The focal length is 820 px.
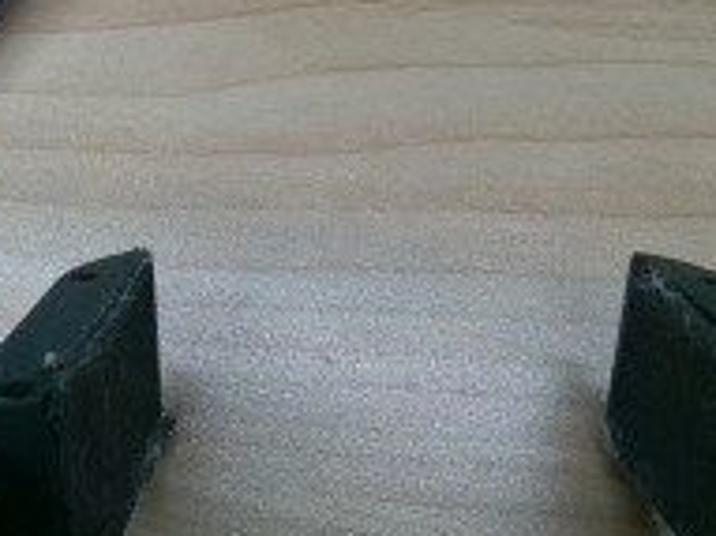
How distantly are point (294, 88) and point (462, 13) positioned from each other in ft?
0.111

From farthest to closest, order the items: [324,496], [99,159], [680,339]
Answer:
[99,159] → [324,496] → [680,339]

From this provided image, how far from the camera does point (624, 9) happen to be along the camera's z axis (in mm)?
145

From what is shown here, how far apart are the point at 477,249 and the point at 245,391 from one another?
3.9 centimetres

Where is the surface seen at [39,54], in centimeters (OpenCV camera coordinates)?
(-5.3, -3.6, 13.5)

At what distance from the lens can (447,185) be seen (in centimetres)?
12.4

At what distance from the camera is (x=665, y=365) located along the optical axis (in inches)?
3.20

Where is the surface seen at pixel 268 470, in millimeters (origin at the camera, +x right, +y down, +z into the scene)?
(-11, 25, 100)

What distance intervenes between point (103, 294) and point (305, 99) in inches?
2.44

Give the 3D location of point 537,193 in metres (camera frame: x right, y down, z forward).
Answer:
(0.027, -0.011, 0.124)

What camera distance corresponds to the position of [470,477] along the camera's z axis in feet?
0.332

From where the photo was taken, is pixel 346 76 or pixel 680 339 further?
pixel 346 76

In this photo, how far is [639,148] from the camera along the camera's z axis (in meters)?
0.129

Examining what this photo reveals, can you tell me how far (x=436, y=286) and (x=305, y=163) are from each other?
0.029 m

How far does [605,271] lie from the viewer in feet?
0.385

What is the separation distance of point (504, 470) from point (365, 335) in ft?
0.082

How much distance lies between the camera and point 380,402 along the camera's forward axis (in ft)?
0.347

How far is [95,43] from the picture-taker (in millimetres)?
136

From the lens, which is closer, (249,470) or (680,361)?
(680,361)

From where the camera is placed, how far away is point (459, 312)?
11.3 cm

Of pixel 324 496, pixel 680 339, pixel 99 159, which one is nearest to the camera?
pixel 680 339

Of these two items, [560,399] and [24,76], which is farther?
[24,76]

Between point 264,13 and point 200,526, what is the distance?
88 mm
